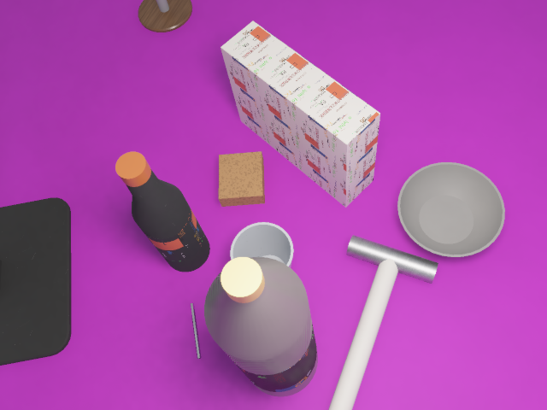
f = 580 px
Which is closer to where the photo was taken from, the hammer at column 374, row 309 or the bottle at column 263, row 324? The bottle is in front.
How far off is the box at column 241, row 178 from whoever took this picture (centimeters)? The depth is 77.9 centimetres.
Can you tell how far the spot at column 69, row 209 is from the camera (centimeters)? Roughly 80.9 centimetres from the viewpoint.
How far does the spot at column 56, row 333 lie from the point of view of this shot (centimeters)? Around 73.0 centimetres.
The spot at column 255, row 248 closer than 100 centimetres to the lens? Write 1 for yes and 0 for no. 1
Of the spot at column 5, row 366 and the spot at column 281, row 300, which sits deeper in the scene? My answer is the spot at column 5, row 366.
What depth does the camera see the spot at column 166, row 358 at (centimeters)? That's 71.2 centimetres.
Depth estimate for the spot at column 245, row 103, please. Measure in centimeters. Roughly 77.9 centimetres.
